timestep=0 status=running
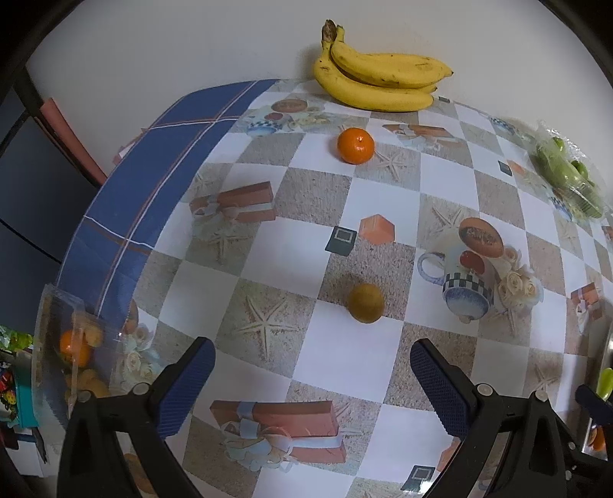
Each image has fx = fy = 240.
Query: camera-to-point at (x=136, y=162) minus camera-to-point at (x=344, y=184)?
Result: The point at (x=136, y=162) is farther by 81 mm.
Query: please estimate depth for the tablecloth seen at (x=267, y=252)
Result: Roughly 191 mm from the viewpoint.
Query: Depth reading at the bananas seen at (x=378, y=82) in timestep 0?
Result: Around 223 mm.
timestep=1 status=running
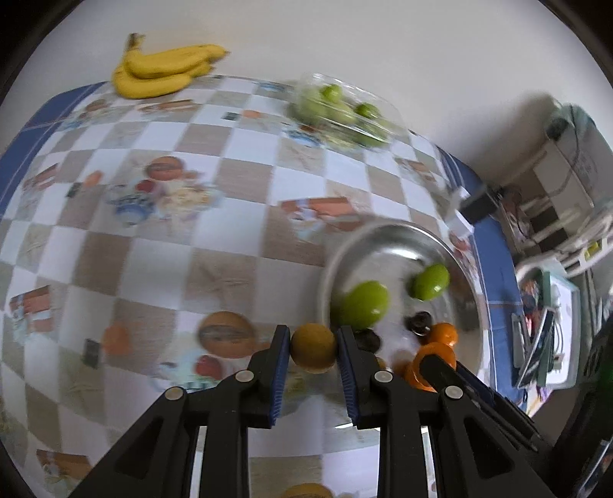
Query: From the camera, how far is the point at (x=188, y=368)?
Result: Maybe 161 mm.
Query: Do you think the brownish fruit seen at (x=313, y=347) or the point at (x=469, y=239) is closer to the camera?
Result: The brownish fruit seen at (x=313, y=347), I think.
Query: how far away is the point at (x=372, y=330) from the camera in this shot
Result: 210 mm from the camera.
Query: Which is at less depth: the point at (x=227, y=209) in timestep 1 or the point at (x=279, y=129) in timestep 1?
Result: The point at (x=227, y=209) in timestep 1 is closer to the camera.
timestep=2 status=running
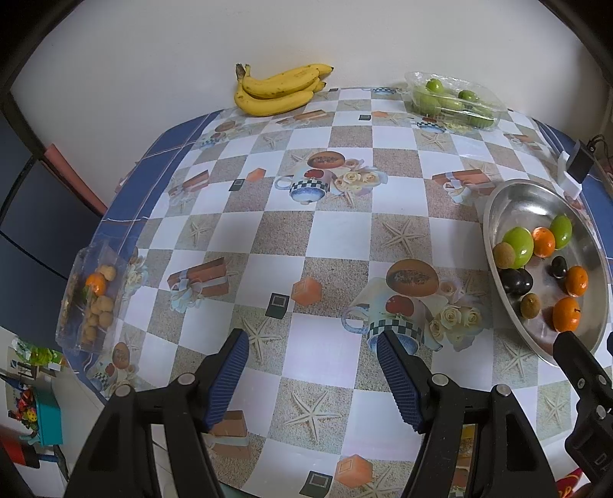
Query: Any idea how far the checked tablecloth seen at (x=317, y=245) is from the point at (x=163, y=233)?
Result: That's roughly 252 mm.
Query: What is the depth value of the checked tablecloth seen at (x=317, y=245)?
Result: Somewhere near 250 mm.
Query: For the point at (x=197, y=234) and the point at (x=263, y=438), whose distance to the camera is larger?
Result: The point at (x=197, y=234) is more distant.
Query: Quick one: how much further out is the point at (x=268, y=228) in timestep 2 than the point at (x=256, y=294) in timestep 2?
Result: About 36 mm.
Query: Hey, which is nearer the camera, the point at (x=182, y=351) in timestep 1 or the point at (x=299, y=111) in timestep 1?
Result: The point at (x=182, y=351) in timestep 1 is in front.
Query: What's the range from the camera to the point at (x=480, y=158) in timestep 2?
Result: I'd estimate 256 mm.
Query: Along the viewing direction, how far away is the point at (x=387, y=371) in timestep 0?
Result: It's 147 mm away.
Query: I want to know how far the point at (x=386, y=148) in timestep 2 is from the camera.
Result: The point at (x=386, y=148) in timestep 2 sits about 293 mm away.
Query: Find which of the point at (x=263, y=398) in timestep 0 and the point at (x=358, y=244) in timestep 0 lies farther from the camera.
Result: The point at (x=358, y=244) in timestep 0 is the more distant one.
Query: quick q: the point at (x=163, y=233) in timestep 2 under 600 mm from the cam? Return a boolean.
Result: True
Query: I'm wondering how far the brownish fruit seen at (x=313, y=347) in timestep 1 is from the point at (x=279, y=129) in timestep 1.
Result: Approximately 302 mm.
